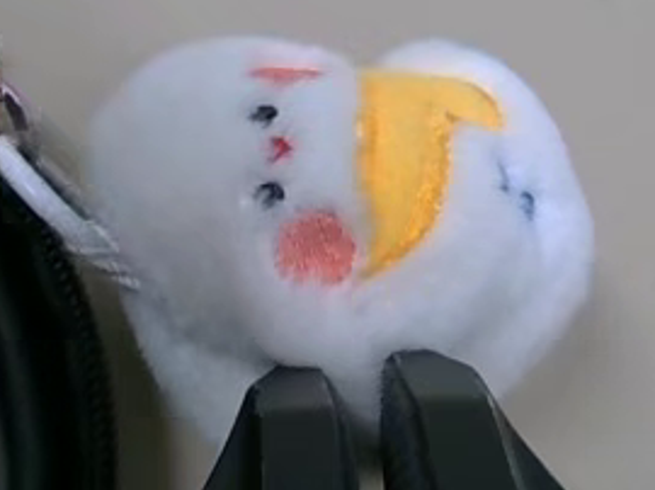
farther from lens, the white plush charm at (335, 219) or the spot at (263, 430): The white plush charm at (335, 219)
